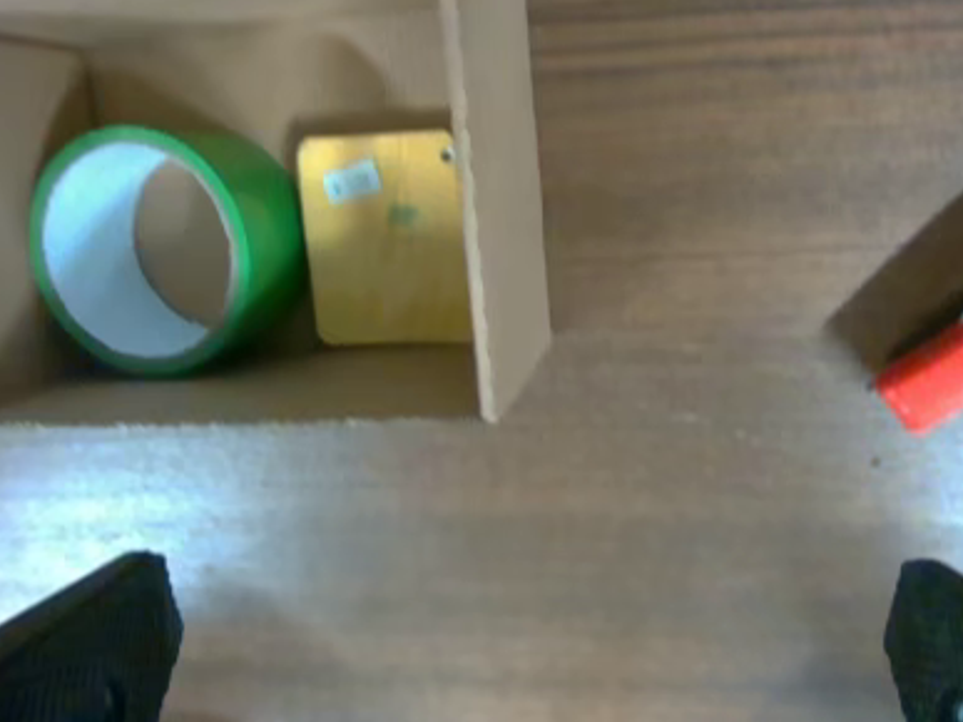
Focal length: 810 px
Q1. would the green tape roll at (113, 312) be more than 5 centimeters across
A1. Yes.

